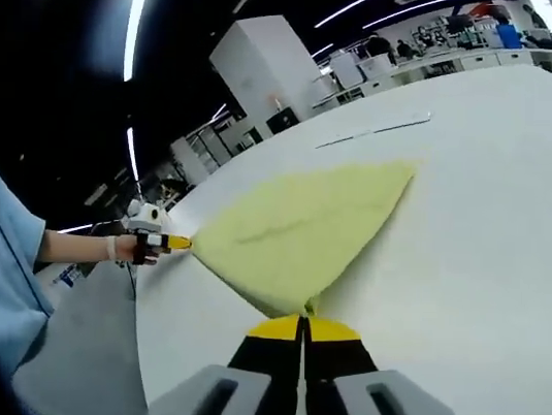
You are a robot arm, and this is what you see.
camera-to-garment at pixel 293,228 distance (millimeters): 234
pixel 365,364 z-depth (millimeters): 57
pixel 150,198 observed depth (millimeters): 5538
